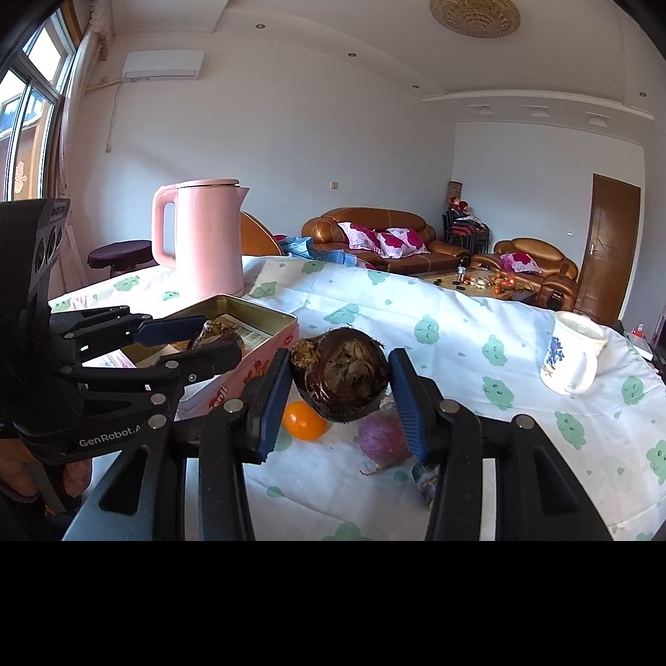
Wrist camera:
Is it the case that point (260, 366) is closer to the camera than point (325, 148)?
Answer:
yes
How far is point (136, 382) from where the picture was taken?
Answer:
~8.9 cm
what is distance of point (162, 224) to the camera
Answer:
~44.4 cm
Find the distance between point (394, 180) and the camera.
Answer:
~357.2 cm
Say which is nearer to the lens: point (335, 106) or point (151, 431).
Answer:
point (151, 431)
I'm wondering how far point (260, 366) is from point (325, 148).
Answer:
~302.3 cm
